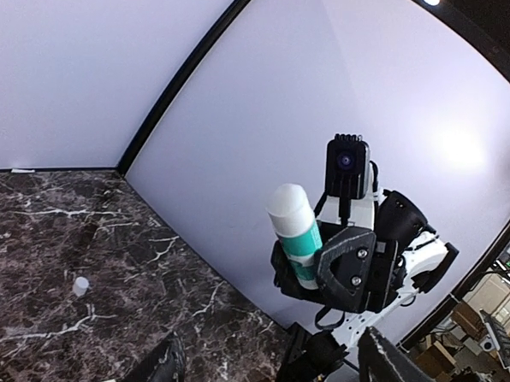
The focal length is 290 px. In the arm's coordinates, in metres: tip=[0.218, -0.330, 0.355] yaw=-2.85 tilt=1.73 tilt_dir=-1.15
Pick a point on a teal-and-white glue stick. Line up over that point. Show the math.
Teal-and-white glue stick: at (289, 210)
Spot straight below the gripper: below the picture
Error right in the picture ≈ -0.014 m
Error up in the picture ≈ 0.055 m
Picture right, in the arm's axes = (cos(yaw), sin(yaw)) = (cos(-2.85), sin(-2.85)) = (-0.958, -0.287)
Picture up, in the arm's axes = (-sin(yaw), cos(yaw)) = (0.287, -0.958)
Move = error right · picture right + error up · picture up = -0.014 · (-0.958, -0.287) + 0.055 · (0.287, -0.958) = (0.029, -0.049) m
Target = tip + move = (0.218, -0.330) + (0.029, -0.049) = (0.247, -0.379) m
Length of the move = √(0.029² + (-0.049)²) = 0.057 m
Already lined up (within 0.02 m)? 0.057 ≥ 0.02, so no
